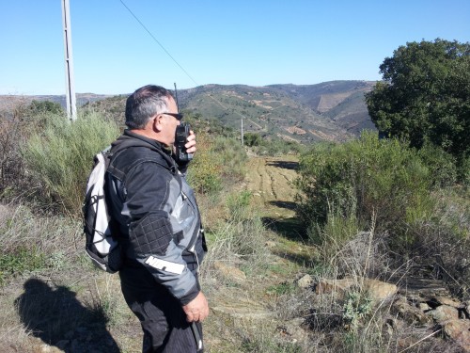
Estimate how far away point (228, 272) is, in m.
4.688
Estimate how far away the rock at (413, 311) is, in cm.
343.9
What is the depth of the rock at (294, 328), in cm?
345.3
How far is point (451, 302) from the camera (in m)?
3.682
